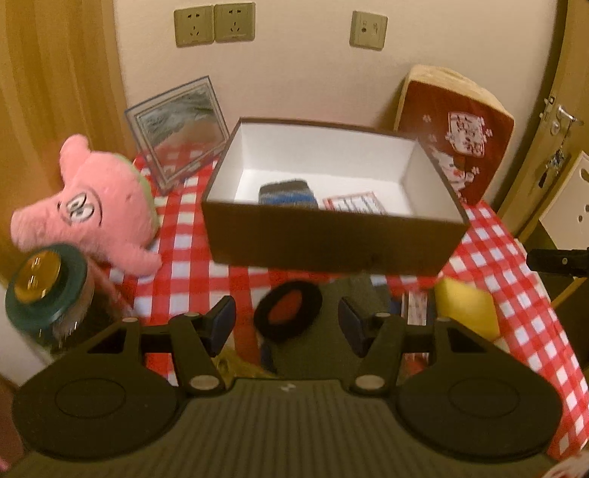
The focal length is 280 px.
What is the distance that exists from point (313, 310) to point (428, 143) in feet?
1.331

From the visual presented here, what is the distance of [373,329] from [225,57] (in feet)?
2.040

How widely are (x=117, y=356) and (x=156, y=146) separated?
481 millimetres

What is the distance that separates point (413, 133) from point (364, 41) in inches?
10.14

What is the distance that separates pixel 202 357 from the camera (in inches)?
2.82

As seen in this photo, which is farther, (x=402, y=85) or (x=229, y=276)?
(x=402, y=85)

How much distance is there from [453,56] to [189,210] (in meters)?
0.759

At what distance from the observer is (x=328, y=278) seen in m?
0.398

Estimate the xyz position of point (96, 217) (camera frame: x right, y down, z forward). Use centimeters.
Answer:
(-24.0, -2.6, 28.2)

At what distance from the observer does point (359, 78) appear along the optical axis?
1.942ft

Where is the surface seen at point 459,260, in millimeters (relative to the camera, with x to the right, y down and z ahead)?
(289, 38, 435)

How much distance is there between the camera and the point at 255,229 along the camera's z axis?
343mm

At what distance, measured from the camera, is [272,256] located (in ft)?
1.246

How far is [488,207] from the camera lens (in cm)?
54.3

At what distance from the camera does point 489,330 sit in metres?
0.299

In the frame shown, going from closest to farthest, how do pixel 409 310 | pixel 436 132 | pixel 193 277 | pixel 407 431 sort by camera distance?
1. pixel 407 431
2. pixel 409 310
3. pixel 193 277
4. pixel 436 132

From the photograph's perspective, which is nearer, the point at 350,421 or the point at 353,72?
the point at 350,421

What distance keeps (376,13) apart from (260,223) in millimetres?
563

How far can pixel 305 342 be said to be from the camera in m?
0.302

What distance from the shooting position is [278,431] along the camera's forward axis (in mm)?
46

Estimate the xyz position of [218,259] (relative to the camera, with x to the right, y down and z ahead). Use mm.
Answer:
(-106, 28, 389)

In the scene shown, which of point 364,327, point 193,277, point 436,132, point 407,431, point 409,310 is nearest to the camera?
point 407,431
